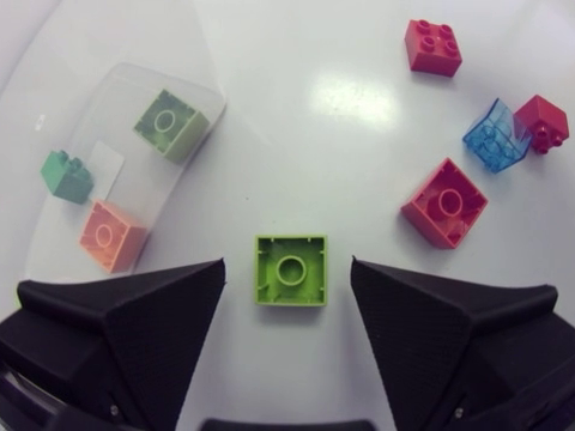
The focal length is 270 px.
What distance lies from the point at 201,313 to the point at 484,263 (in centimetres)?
14.6

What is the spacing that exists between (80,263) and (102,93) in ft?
0.460

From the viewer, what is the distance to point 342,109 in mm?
146

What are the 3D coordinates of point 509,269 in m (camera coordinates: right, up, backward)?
(0.133, -0.036, -0.121)

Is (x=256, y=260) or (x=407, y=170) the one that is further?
(x=407, y=170)

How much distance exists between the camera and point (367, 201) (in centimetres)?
13.8

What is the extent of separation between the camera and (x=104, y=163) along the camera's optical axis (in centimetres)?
16.2

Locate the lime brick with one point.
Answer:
(291,269)

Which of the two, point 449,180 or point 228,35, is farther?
point 228,35

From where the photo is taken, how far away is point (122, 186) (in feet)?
0.518

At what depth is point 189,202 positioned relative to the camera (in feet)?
0.492

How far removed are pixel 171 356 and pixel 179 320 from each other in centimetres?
1.1

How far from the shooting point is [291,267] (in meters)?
0.121

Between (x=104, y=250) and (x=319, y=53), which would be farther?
(x=319, y=53)

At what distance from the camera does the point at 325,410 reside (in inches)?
4.92

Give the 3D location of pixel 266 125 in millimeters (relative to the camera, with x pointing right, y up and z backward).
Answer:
(-12, 52, -150)

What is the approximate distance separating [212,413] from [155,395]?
111 millimetres

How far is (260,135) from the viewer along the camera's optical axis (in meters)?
0.150
